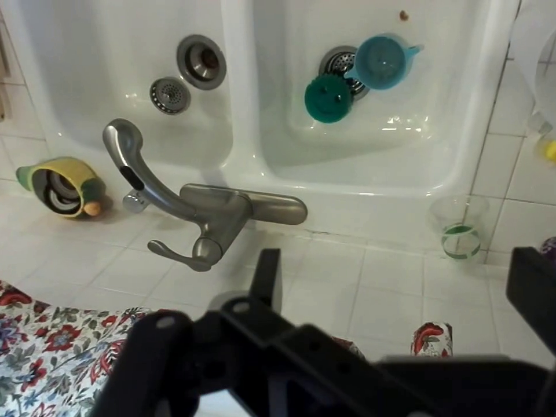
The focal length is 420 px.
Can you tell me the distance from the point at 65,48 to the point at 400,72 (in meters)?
0.625

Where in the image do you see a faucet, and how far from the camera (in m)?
(215, 220), 0.735 m

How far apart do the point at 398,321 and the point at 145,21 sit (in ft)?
2.280

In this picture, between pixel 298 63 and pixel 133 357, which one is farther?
pixel 298 63

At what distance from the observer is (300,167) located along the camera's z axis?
821mm

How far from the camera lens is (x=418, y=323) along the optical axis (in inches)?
25.23

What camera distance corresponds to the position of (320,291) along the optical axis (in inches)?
27.82

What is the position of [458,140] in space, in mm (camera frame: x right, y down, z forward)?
(292, -110, 666)

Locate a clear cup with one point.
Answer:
(459, 228)

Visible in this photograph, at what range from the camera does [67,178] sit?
0.843 meters

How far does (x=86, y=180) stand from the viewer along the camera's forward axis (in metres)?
0.869

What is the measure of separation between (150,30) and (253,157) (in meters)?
0.307

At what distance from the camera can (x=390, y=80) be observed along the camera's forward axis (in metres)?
0.767

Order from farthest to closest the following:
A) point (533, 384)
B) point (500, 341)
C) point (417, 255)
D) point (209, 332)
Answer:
point (417, 255), point (500, 341), point (209, 332), point (533, 384)

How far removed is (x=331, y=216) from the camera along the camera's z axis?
79.7cm

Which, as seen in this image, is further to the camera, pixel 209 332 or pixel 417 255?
pixel 417 255

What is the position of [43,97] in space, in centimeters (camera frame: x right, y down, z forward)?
(-43.4, -20.7, 83.6)

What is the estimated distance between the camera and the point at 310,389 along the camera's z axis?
0.275 ft

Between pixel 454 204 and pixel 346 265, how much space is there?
217mm
